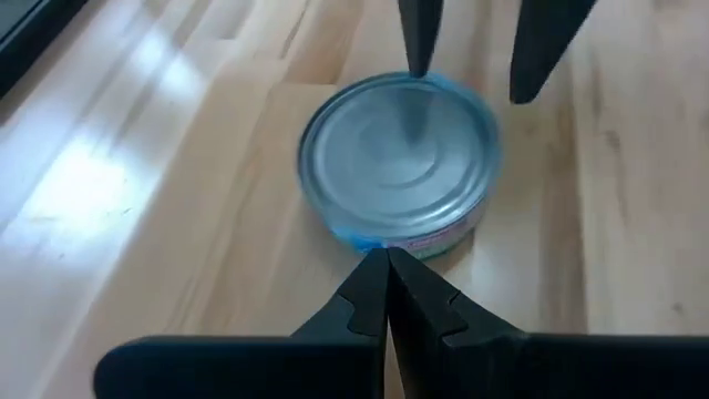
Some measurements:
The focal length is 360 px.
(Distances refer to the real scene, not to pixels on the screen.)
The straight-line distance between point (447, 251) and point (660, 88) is 14.3cm.
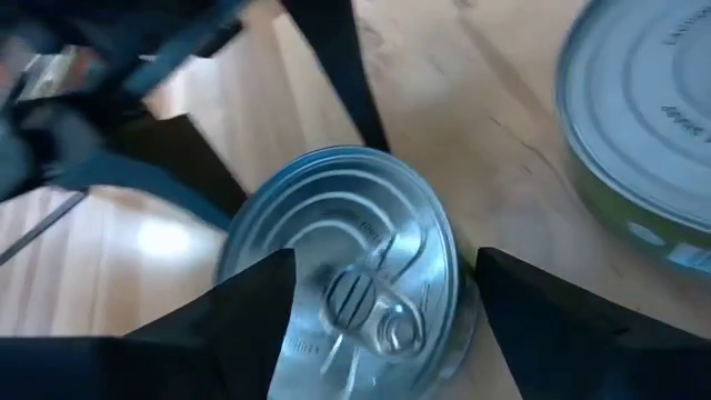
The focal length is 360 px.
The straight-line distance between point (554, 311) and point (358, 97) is 8.4cm.
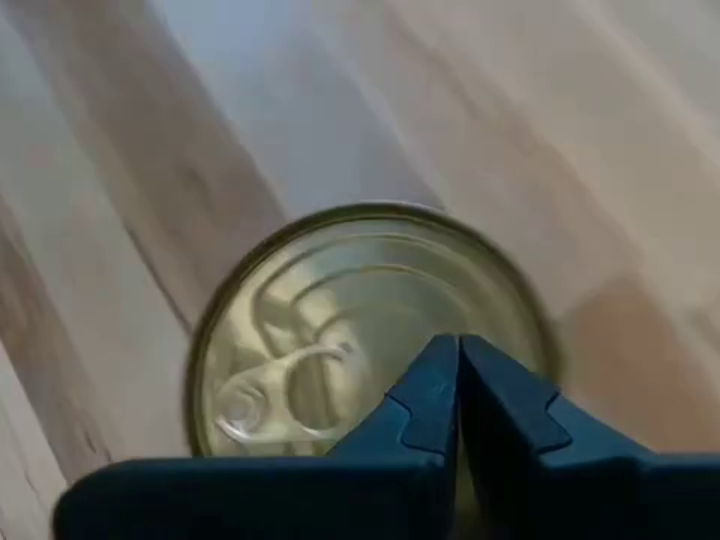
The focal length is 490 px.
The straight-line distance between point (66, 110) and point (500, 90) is 14.7cm.
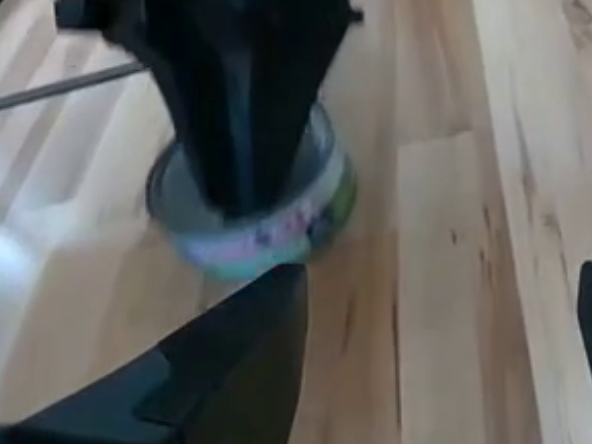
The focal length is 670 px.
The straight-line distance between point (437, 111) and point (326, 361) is 13.0cm.
